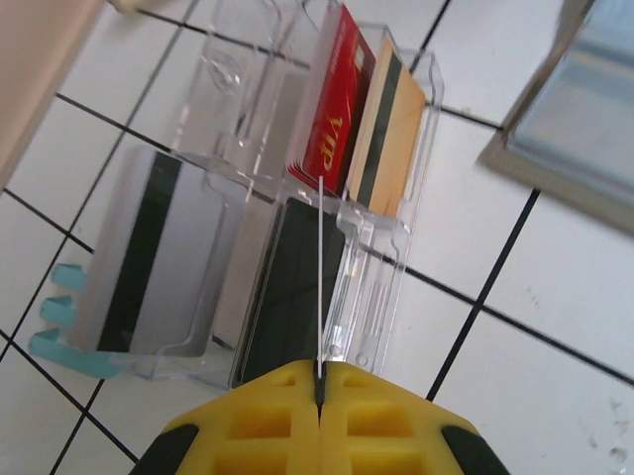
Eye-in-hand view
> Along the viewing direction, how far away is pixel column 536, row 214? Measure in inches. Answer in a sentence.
Pixel column 536, row 214 is at a depth of 8.5 in.
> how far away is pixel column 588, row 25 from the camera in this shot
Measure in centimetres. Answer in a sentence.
The camera is separated from pixel column 588, row 25 by 21.5 cm.
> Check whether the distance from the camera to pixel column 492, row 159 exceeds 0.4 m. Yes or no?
No.
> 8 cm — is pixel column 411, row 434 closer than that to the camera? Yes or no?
Yes.
